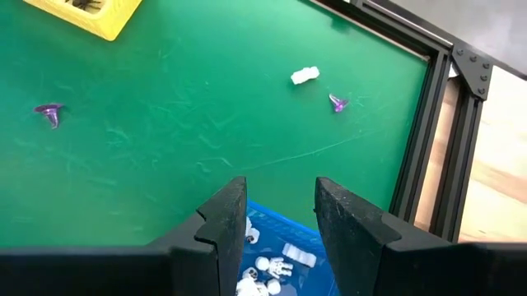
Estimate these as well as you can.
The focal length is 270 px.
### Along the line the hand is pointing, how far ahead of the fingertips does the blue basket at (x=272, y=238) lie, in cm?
Around 11.7 cm to go.

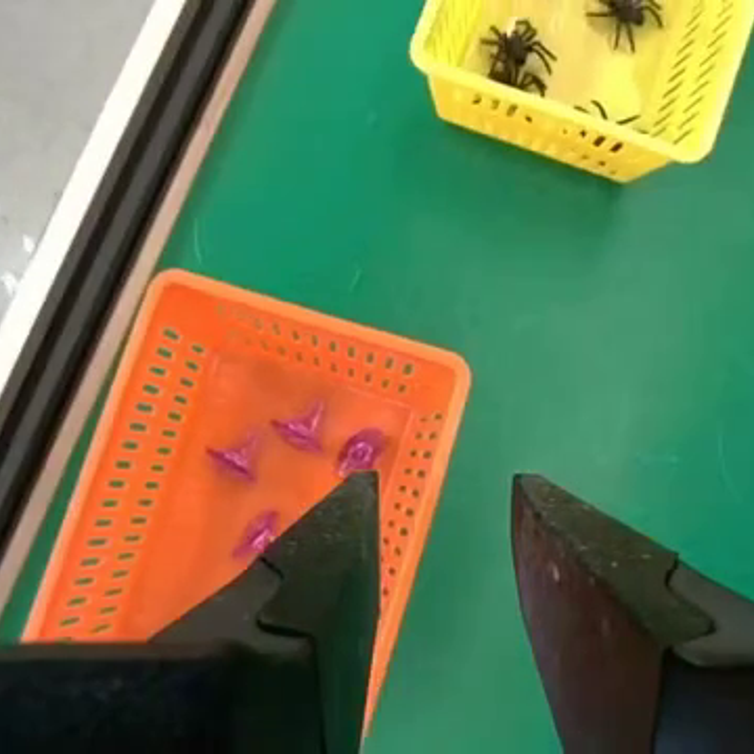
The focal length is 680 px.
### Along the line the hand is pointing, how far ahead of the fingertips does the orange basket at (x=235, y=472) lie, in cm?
Around 14.7 cm to go.

